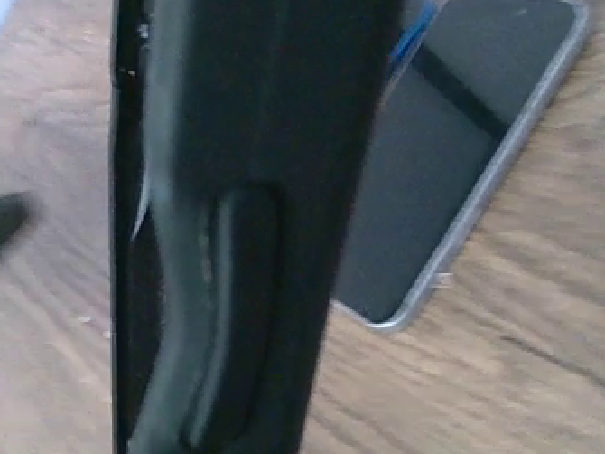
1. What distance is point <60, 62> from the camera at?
23.7 inches
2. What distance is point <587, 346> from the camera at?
9.4 inches
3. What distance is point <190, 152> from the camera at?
1.7 inches
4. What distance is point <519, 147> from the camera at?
11.2 inches
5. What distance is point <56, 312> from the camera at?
17.3 inches
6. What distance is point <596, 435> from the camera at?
8.9 inches
